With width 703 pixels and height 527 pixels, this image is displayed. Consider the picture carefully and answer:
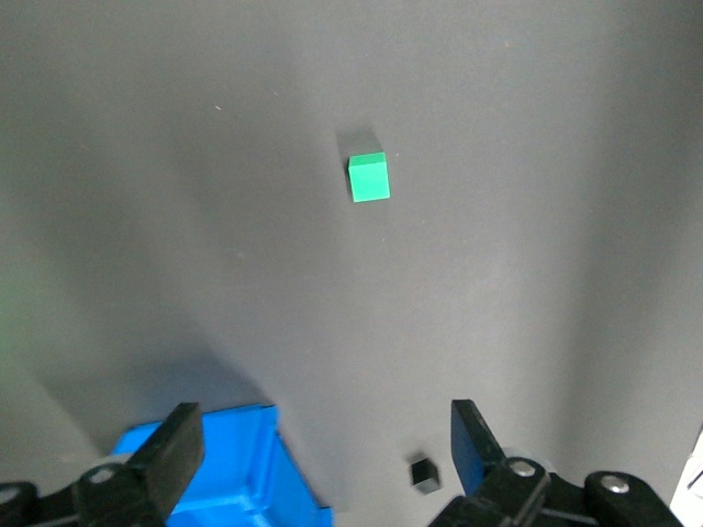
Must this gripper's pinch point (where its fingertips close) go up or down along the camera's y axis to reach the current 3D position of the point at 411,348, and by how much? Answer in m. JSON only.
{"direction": "down", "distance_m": 0.042}

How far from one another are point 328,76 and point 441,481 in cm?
59.7

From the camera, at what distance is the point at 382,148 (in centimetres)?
41.8

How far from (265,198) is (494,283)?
0.915 ft

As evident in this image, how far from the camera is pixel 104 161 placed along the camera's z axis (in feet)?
1.400

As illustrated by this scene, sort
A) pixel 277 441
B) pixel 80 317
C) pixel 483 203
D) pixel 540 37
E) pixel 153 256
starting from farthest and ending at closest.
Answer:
pixel 277 441
pixel 80 317
pixel 153 256
pixel 483 203
pixel 540 37

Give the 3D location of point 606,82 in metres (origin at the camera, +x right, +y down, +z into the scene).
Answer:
(0.229, -0.168, 0.383)

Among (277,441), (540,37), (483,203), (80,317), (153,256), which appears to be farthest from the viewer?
(277,441)

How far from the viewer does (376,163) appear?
39.5cm

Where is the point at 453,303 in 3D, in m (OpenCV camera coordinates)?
(0.118, 0.043, 0.514)

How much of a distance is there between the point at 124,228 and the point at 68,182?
6.9 cm

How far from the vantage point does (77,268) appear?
0.493 metres

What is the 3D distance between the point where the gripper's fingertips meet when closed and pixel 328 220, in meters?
0.316

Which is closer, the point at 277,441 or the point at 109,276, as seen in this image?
the point at 109,276

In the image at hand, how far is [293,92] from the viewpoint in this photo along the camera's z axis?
39.1 cm

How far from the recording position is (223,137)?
1.355 ft

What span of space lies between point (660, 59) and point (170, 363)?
0.637 m

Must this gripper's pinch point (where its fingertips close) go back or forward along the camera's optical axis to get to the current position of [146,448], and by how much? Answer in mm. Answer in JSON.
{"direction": "back", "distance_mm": 46}

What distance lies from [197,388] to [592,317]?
0.531 m

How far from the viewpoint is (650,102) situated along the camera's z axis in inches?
15.41

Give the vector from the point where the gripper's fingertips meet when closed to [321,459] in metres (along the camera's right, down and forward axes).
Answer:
(-0.043, 0.244, 0.514)

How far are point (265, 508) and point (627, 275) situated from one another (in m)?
0.510

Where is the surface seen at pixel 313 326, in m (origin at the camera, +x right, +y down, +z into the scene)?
(-0.052, 0.073, 0.535)

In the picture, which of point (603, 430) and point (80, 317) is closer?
point (80, 317)

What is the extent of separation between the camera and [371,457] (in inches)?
26.53

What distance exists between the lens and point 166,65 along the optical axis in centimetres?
37.9

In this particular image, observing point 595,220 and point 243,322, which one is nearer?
point 595,220
